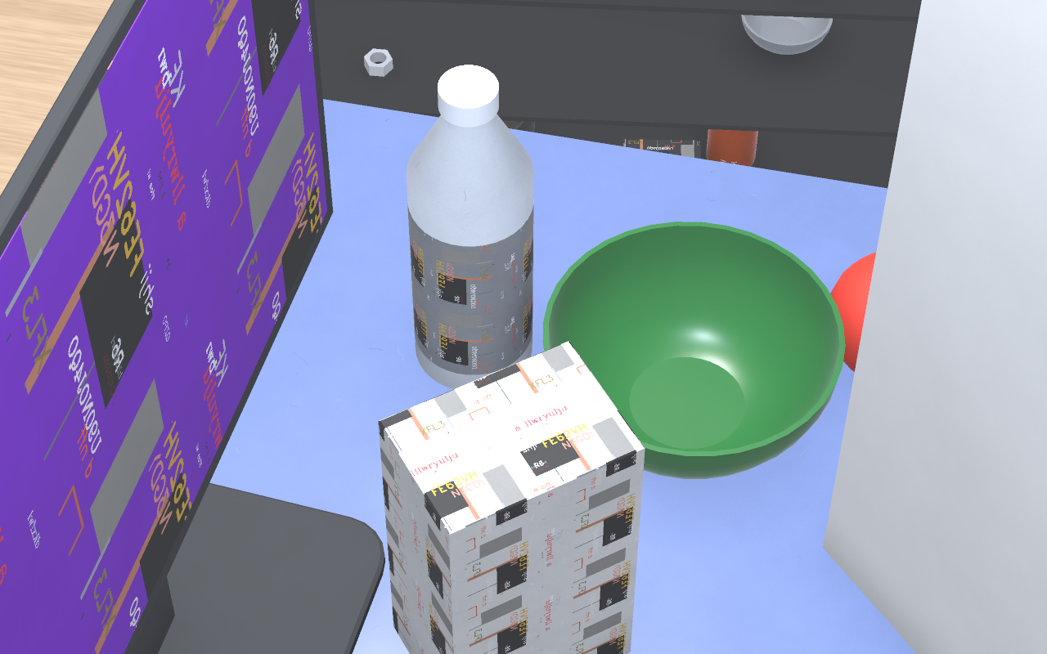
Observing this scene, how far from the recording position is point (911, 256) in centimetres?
101.5

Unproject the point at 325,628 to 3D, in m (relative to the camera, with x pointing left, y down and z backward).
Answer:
(0.099, 0.151, -1.177)

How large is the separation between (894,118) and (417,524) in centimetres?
140.6

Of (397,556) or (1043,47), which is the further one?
(397,556)

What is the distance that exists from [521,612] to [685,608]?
5.16 inches

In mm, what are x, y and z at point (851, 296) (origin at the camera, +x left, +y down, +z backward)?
(-174, -16, -1252)

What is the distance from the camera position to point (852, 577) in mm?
1205

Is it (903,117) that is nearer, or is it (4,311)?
(4,311)

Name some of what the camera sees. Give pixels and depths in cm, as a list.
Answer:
- box (514,514): 103.1 cm

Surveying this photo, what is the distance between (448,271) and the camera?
1.209 m

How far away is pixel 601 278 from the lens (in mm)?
1279

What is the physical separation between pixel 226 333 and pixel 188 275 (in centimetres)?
8.0

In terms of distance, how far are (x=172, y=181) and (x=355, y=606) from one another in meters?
0.280

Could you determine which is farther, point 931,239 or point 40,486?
point 931,239

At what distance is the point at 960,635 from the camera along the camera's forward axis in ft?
3.709

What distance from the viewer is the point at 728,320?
4.255 ft

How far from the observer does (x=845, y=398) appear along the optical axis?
1282 mm

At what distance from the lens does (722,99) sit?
238.5 centimetres
